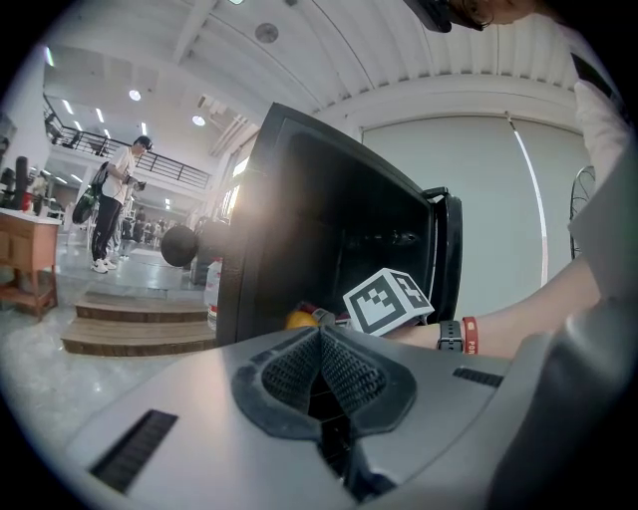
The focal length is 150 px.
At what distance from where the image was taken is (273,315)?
0.45 m

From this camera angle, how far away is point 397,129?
4.572 ft

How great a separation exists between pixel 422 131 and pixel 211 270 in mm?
2731

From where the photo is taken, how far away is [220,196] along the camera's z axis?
194.90 inches

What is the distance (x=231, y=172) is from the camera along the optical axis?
5.00 metres

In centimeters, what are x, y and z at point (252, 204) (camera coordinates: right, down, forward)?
(-6.5, -4.7, 13.7)

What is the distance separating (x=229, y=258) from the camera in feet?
0.42

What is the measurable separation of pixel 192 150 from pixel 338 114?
22.687 feet

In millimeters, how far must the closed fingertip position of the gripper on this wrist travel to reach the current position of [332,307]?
455

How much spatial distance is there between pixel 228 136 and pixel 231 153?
1011mm

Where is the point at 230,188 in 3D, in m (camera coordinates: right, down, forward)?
(-2.976, -2.153, 4.461)

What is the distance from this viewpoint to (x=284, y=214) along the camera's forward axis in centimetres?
45.3

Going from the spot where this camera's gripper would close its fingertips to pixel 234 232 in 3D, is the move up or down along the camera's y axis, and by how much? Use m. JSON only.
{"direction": "up", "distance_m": 0.072}

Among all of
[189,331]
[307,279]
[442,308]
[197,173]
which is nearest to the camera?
[442,308]

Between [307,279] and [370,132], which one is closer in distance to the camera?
[307,279]

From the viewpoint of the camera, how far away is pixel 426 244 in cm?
28.9

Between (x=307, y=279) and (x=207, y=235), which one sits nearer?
(x=307, y=279)

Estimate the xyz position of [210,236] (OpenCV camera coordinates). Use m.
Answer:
(-1.458, -0.213, 1.780)

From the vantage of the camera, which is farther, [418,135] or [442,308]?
[418,135]

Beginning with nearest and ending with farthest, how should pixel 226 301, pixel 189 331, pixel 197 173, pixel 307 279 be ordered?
pixel 226 301
pixel 307 279
pixel 189 331
pixel 197 173

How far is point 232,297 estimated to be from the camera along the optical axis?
5.14 inches

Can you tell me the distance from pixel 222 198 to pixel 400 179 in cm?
603.7

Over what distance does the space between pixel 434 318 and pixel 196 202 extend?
7896mm

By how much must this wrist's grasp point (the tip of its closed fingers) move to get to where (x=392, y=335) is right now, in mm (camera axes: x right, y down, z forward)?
(66, 31, 23)

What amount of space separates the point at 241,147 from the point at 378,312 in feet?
24.06

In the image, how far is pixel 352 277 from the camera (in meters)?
0.49

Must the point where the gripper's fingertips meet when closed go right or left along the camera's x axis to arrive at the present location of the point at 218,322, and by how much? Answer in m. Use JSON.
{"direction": "left", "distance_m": 0.107}
